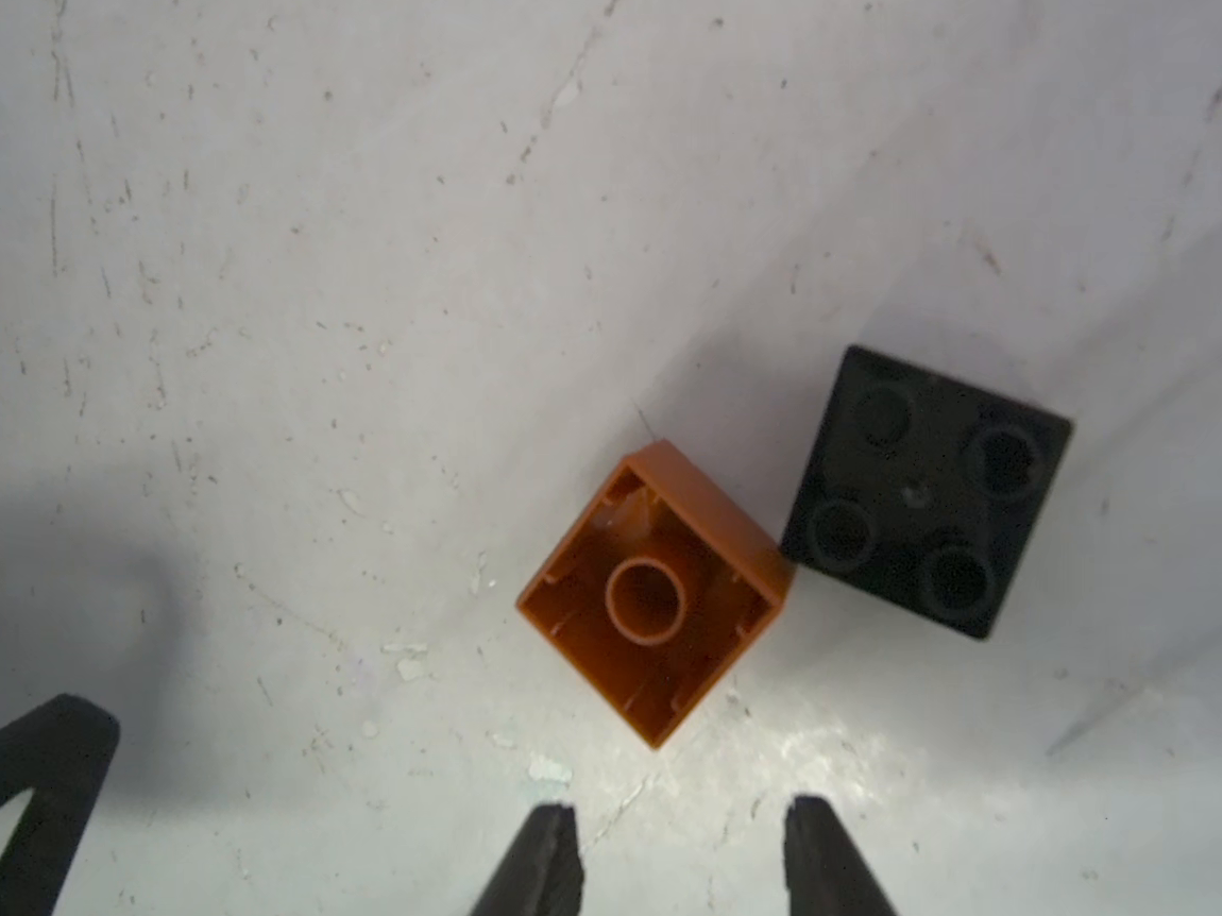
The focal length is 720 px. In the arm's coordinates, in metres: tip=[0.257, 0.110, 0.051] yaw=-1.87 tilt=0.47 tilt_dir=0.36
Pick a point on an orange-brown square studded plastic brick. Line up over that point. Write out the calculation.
Orange-brown square studded plastic brick: pixel (661, 587)
Where the gripper would land: (744, 704)
Gap right in the image ≈ -0.010 m
Gap up in the image ≈ 0.025 m
Image right, in the arm's axes = (cos(yaw), sin(yaw)) = (cos(-1.87), sin(-1.87)) = (-0.295, -0.956)
Image up, in the arm's axes = (-sin(yaw), cos(yaw)) = (0.956, -0.295)
Move = gap right · image right + gap up · image up = -0.010 · (-0.295, -0.956) + 0.025 · (0.956, -0.295) = (0.027, 0.002) m
Target = tip + move = (0.257, 0.110) + (0.027, 0.002) = (0.284, 0.112) m
Length of the move = √(0.027² + 0.002²) = 0.027 m
Lined up before moving (within 0.02 m)? 0.027 ≥ 0.02, so no
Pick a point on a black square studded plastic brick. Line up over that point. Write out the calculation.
Black square studded plastic brick: pixel (931, 467)
Where the gripper would land: (744, 704)
Gap right in the image ≈ 0.031 m
Gap up in the image ≈ 0.046 m
Image right, in the arm's axes = (cos(yaw), sin(yaw)) = (cos(-1.87), sin(-1.87)) = (-0.295, -0.956)
Image up, in the arm's axes = (-sin(yaw), cos(yaw)) = (0.956, -0.295)
Move = gap right · image right + gap up · image up = 0.031 · (-0.295, -0.956) + 0.046 · (0.956, -0.295) = (0.035, -0.043) m
Target = tip + move = (0.257, 0.110) + (0.035, -0.043) = (0.292, 0.067) m
Length of the move = √(0.035² + (-0.043)²) = 0.055 m
Lined up before moving (within 0.02 m)? 0.055 ≥ 0.02, so no
